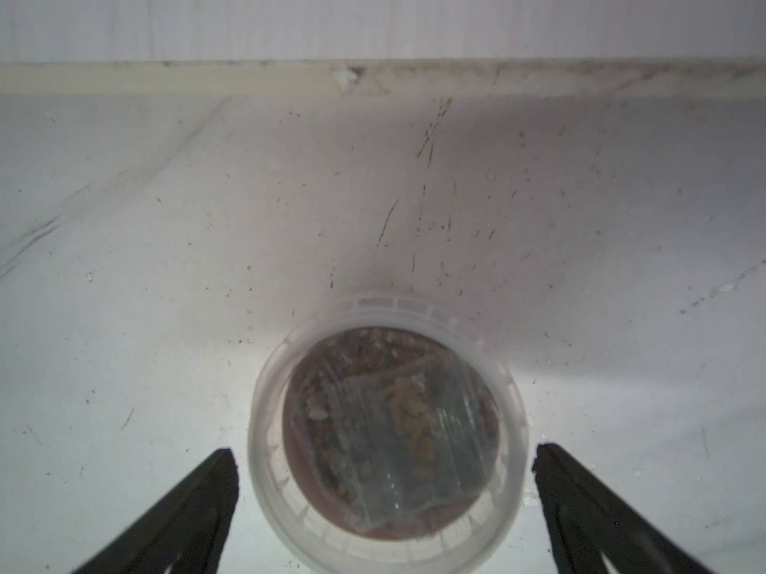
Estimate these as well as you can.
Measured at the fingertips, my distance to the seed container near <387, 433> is 1.9 cm.
